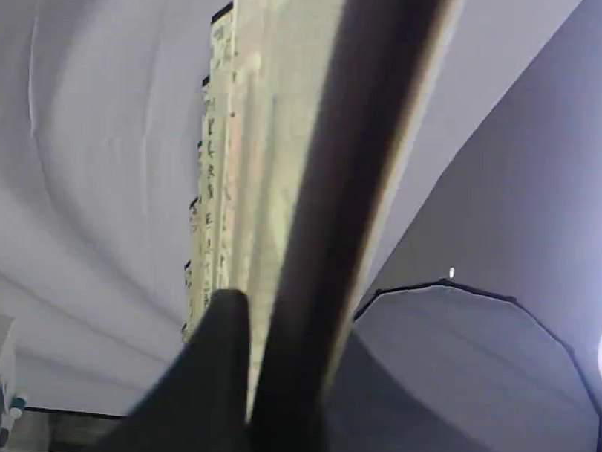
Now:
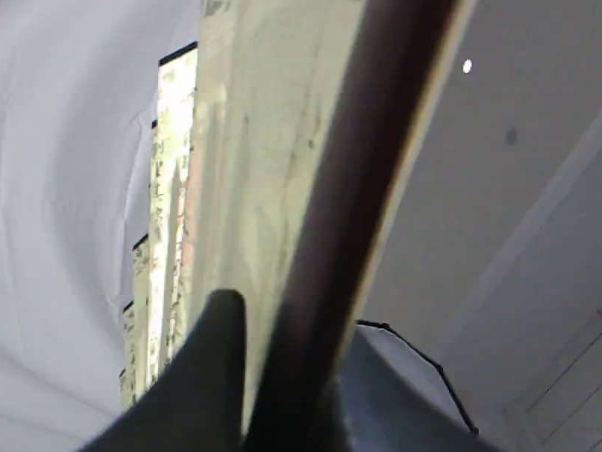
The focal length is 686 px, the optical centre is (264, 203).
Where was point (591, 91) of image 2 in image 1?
out of view
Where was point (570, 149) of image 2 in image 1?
out of view
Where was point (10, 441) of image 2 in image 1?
[128, 373]
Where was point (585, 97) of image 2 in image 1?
out of view
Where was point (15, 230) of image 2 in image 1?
[157, 162]
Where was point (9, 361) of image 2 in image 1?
[136, 294]
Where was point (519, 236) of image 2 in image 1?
out of view
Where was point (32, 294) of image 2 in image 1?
[164, 229]
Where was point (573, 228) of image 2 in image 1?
out of view
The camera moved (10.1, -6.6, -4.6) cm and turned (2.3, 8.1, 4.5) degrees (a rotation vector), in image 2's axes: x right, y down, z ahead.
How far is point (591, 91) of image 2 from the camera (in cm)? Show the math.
Match in image 1: out of view, so can't triangulate
Depth ~ 315.9 cm
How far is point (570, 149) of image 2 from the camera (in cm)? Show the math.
Match in image 1: out of view, so can't triangulate
Depth ~ 340.5 cm
